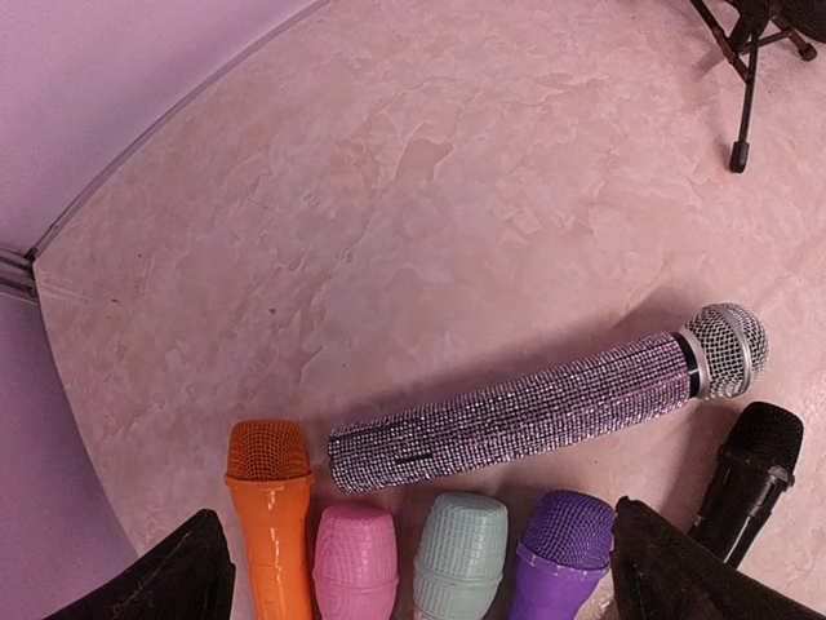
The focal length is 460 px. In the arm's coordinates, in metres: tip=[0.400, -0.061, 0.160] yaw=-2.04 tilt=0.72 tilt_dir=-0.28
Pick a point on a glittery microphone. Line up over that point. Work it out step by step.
Glittery microphone: pixel (612, 390)
Spot straight below the gripper: (460, 475)
Error right in the image ≈ 0.073 m
Error up in the image ≈ 0.037 m
Image right, in the arm's axes = (cos(yaw), sin(yaw)) = (cos(-2.04), sin(-2.04)) = (-0.452, -0.892)
Image up, in the arm's axes = (-sin(yaw), cos(yaw)) = (0.892, -0.452)
Move = error right · image right + error up · image up = 0.073 · (-0.452, -0.892) + 0.037 · (0.892, -0.452) = (0.000, -0.082) m
New position = tip + move = (0.400, -0.061) + (0.000, -0.082) = (0.400, -0.143) m
Distance to move = √(0.000² + (-0.082)²) = 0.082 m
Lined up to begin with (within 0.02 m)? 0.082 ≥ 0.02, so no
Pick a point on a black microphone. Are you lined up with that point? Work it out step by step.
Black microphone: pixel (758, 455)
Spot straight below the gripper: (460, 475)
Error right in the image ≈ 0.152 m
Error up in the image ≈ -0.004 m
Image right, in the arm's axes = (cos(yaw), sin(yaw)) = (cos(-2.04), sin(-2.04)) = (-0.452, -0.892)
Image up, in the arm's axes = (-sin(yaw), cos(yaw)) = (0.892, -0.452)
Move = error right · image right + error up · image up = 0.152 · (-0.452, -0.892) + (-0.004) · (0.892, -0.452) = (-0.072, -0.134) m
New position = tip + move = (0.400, -0.061) + (-0.072, -0.134) = (0.328, -0.195) m
Distance to move = √((-0.072)² + (-0.134)²) = 0.152 m
Lined up (within 0.02 m)? 0.152 ≥ 0.02, so no
